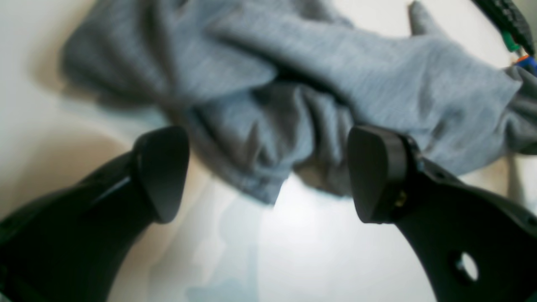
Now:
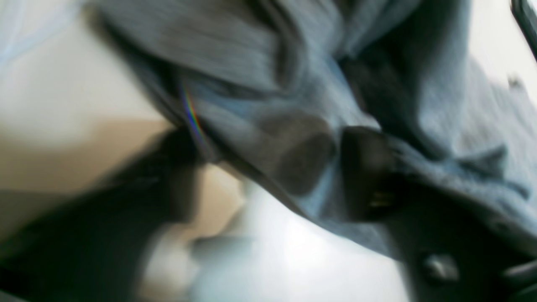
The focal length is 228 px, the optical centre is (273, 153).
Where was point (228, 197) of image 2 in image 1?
[93, 155]
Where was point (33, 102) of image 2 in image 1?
out of view
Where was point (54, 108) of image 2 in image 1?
out of view
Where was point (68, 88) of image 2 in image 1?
out of view
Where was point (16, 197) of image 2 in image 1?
out of view
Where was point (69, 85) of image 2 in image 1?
out of view
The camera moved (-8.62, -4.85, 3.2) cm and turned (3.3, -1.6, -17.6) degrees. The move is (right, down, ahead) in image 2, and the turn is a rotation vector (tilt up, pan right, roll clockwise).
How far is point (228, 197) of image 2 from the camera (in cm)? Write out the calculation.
In image 1: (93, 155)
Lens distortion: small
Without the rotation = (93, 155) rotated by (-3.3, 1.6, 17.6) degrees = (109, 116)
Shift in x = 109 − 228 = -119 px
Pixels from centre = 109 − 273 = -164 px
Depth = (focal length × move right − pixels from centre × move ahead) / shift = (228 × (-8.62) − (-164) × 3.2) / (-119) = (-1965.36 − (-524.8)) / (-119) = -1440.56 / (-119) = 12.1 cm
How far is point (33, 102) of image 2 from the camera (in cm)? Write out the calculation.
In image 1: out of view, so can't triangulate
Estimated depth ≈ 9.5 cm
